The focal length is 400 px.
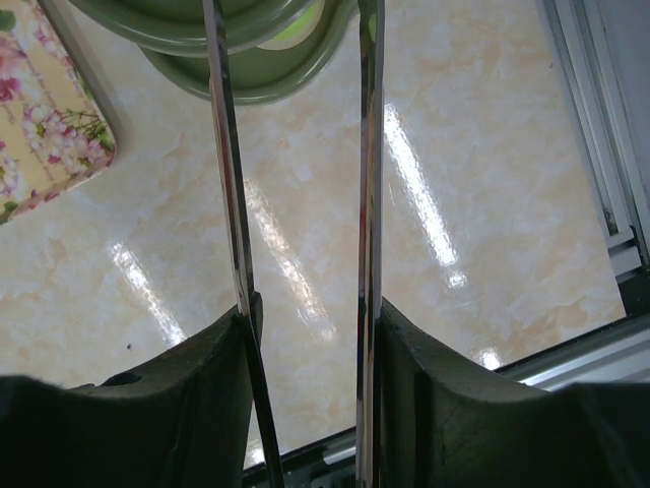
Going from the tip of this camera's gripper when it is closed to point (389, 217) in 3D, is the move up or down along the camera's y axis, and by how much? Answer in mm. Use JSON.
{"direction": "up", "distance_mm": 45}

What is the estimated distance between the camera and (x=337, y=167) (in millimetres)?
321

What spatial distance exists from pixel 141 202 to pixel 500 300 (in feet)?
1.05

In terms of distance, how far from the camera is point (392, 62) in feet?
0.98

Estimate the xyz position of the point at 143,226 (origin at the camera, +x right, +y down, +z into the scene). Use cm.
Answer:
(-15.3, -1.8, 33.4)

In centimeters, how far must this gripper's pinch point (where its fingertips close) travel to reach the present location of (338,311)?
21.2

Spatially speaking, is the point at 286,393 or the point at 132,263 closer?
the point at 132,263

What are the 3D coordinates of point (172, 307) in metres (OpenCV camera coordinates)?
(-0.137, 0.054, 0.355)

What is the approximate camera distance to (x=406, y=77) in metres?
0.30

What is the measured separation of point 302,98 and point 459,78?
0.12 meters

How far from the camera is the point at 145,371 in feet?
0.25

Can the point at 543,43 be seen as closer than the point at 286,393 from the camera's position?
Yes

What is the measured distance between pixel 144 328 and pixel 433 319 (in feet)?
0.86

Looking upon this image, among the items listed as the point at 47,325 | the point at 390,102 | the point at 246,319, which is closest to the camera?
the point at 246,319

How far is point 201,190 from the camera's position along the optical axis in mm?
326

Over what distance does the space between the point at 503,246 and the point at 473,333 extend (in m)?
0.09

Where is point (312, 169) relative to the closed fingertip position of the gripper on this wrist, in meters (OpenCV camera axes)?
(-0.006, -0.083, 0.172)

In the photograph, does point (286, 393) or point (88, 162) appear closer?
point (88, 162)

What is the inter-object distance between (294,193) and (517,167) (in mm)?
183

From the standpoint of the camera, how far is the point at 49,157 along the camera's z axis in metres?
0.31

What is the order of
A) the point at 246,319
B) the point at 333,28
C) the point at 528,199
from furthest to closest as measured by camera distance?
the point at 528,199
the point at 333,28
the point at 246,319

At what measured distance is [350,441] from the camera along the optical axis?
397 millimetres

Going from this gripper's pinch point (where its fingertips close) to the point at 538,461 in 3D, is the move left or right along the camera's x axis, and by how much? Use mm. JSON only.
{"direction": "right", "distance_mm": 25}

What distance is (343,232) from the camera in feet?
1.10

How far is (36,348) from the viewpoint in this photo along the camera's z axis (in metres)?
0.36

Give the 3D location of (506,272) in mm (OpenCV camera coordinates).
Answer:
(159, 22, 348)

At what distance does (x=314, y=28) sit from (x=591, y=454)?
0.982ft
